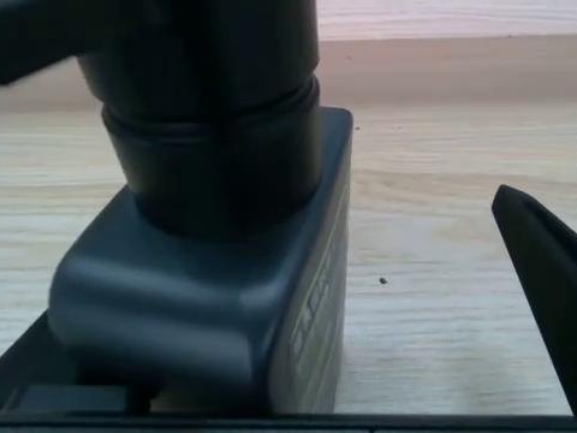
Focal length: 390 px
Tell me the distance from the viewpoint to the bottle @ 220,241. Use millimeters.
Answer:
Roughly 62 millimeters.
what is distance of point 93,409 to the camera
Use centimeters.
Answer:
Roughly 5.8 centimeters from the viewpoint.
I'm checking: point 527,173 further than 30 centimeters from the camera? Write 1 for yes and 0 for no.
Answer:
0
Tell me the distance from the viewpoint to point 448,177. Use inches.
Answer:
Approximately 8.1 inches.
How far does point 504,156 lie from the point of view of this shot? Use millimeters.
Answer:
214 millimeters.
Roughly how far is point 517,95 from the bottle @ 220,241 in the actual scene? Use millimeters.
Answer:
roughly 271 millimeters
